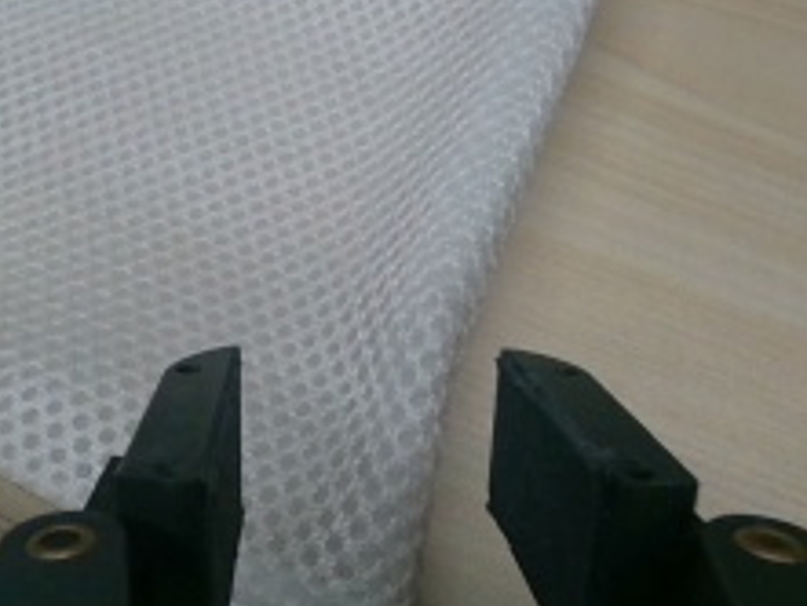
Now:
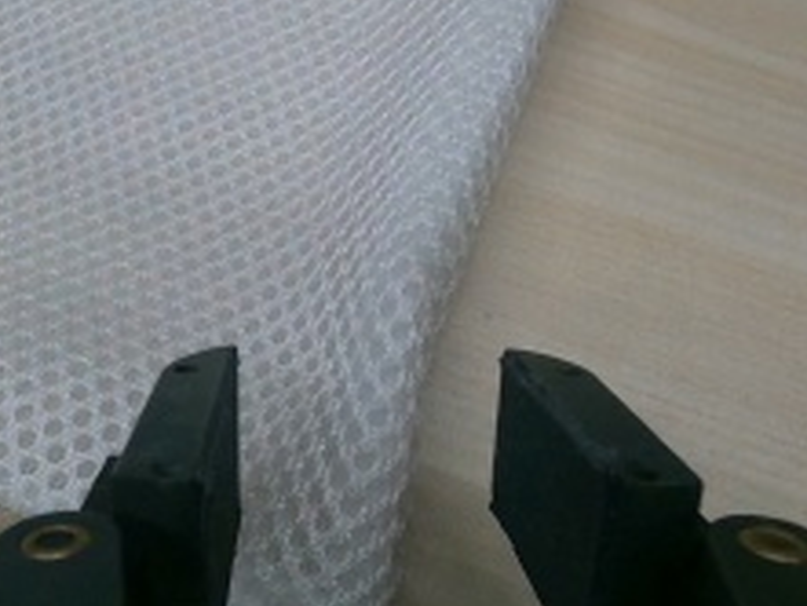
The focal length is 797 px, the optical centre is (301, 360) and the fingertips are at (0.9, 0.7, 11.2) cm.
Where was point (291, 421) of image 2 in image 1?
[327, 438]
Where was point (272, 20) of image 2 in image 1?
[308, 71]
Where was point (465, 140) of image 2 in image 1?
[488, 191]
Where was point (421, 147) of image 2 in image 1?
[448, 195]
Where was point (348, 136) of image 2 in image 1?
[378, 182]
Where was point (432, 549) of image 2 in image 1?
[448, 562]
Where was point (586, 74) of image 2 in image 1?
[594, 136]
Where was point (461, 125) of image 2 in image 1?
[485, 178]
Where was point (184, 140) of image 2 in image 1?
[225, 177]
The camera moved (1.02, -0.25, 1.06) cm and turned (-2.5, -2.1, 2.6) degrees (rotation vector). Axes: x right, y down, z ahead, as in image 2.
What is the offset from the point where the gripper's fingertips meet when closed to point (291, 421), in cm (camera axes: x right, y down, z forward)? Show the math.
In image 1: (327, 438)
Lens distortion: small
With the camera's turn undone = (327, 438) rotated by (2.5, 2.1, -2.6) degrees = (359, 401)
Parallax in x = 359 - 291 = 68 px
Pixels from centre = 359 - 301 = 58 px
Depth = (focal length * move right - pixels from centre * move ahead) / parallax = (797 * 1.02 - 58 * 1.06) / 68 = (812.94 - 61.48) / 68 = 751.46 / 68 = 11.1 cm
Right of the camera = (x - centre x) * depth / focal length = (291 - 301) * 11.1 / 797 = -0.1 cm
Down from the camera = (y - centre y) * depth / focal length = (421 - 360) * 11.1 / 797 = 0.8 cm
Offset = (right, down, depth) - fingertips = (-0.1, 0.8, 11.1) - (0.9, 0.7, 11.2) = (-1.0, 0.1, -0.1) cm
Would closing now pinch that exact spot? yes
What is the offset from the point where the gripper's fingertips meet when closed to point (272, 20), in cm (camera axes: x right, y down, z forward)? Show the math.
In image 1: (308, 71)
Lens distortion: small
With the camera's turn undone = (308, 71) rotated by (2.5, 2.1, -2.6) degrees = (323, 30)
Parallax in x = 323 - 272 = 51 px
Pixels from centre = 323 - 301 = 22 px
Depth = (focal length * move right - pixels from centre * move ahead) / parallax = (797 * 1.02 - 22 * 1.06) / 51 = (812.94 - 23.32) / 51 = 789.62 / 51 = 15.5 cm
Right of the camera = (x - centre x) * depth / focal length = (272 - 301) * 15.5 / 797 = -0.6 cm
Down from the camera = (y - centre y) * depth / focal length = (20 - 360) * 15.5 / 797 = -6.6 cm
Offset = (right, down, depth) - fingertips = (-0.6, -6.6, 15.5) - (0.9, 0.7, 11.2) = (-1.5, -7.3, 4.3) cm
Would closing now pinch that exact spot? no
